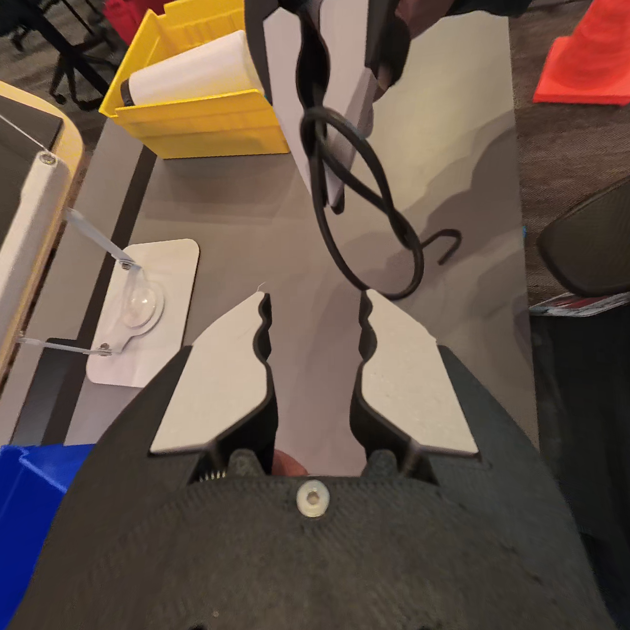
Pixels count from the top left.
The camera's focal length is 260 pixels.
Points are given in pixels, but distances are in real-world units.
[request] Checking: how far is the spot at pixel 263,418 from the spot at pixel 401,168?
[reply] Roughly 14.4 in.
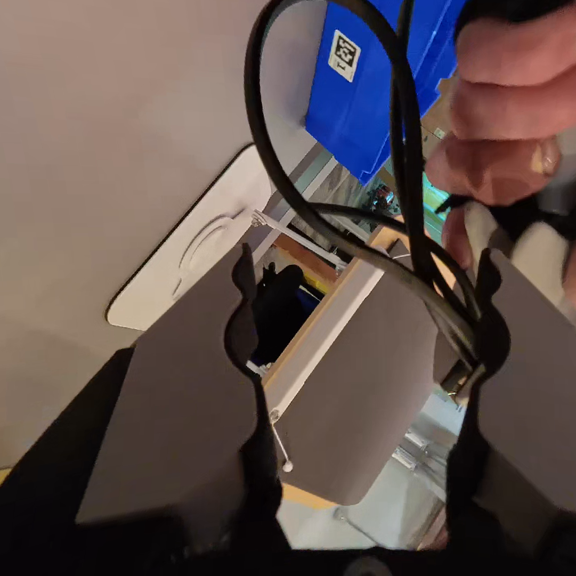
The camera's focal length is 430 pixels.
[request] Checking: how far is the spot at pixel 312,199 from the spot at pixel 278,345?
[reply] Roughly 85.2 in.
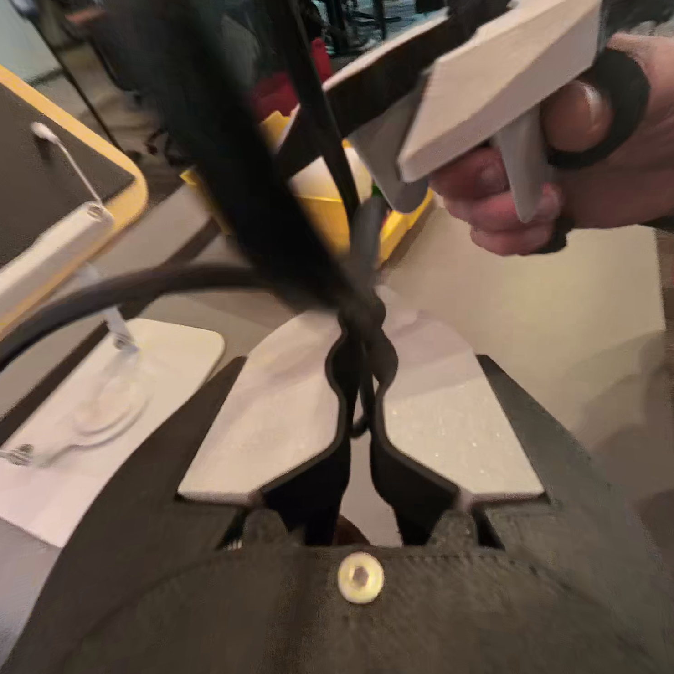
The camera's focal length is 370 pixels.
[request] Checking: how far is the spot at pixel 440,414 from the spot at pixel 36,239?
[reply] Roughly 13.0 in.
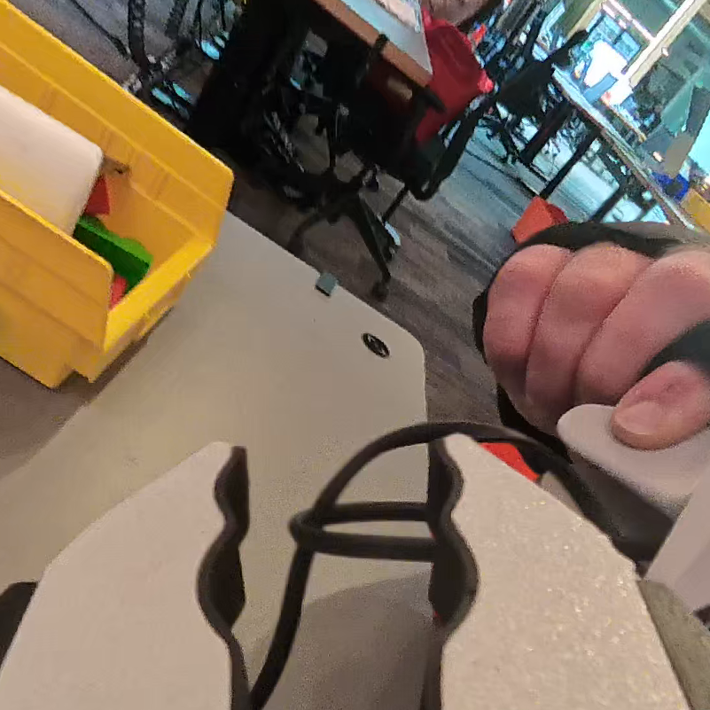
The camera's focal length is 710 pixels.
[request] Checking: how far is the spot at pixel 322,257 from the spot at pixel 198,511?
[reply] Roughly 104.7 in.
